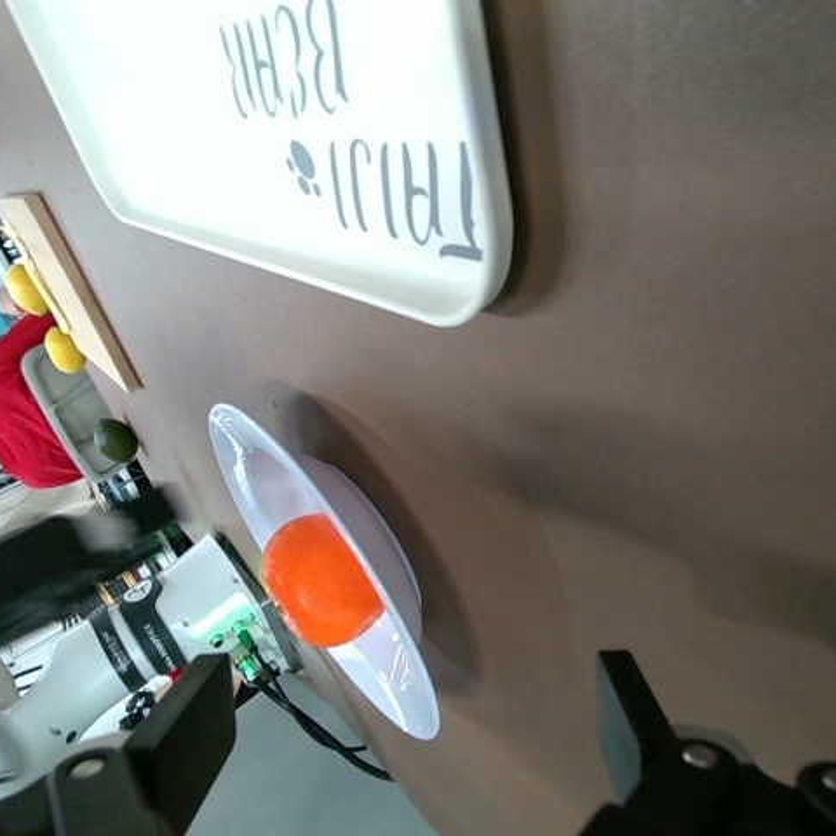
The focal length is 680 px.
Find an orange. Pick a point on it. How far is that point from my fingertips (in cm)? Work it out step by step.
Where the fingertips would meet: pixel (416, 666), depth ≈ 16.4 cm
Orange: pixel (326, 596), depth ≈ 34.5 cm
Forward = object depth - fingertip depth = 34.5 - 16.4 = 18.1 cm
Right of the fingertips ≈ -5.8 cm
Down from the fingertips ≈ 3.0 cm
Distance = √(forward² + right² + down²) = √(18.1² + (-5.8)² + 3.0²) = 19.2 cm
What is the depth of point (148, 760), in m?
0.11
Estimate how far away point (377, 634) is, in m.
0.41
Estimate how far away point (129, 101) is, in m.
0.33
